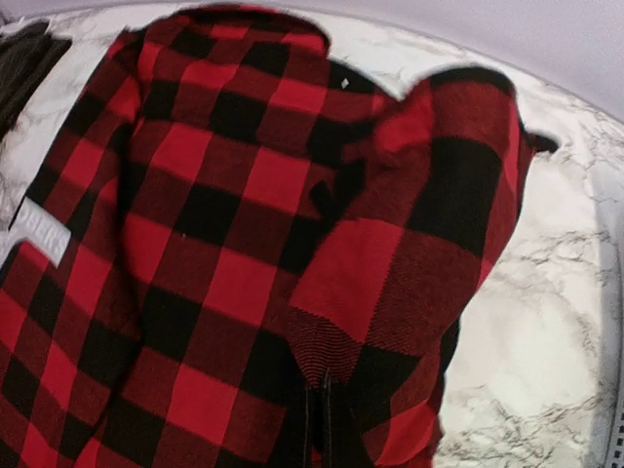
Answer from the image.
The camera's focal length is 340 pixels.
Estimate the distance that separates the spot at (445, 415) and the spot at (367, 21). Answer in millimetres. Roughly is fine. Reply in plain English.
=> Somewhere around 367 millimetres.
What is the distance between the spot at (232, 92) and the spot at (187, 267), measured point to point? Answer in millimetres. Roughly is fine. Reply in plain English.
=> roughly 137 millimetres
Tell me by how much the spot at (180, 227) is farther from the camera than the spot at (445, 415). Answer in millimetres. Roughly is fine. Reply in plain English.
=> by 39 millimetres
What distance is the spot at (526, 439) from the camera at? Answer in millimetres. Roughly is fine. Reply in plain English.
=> Looks like 170 millimetres.
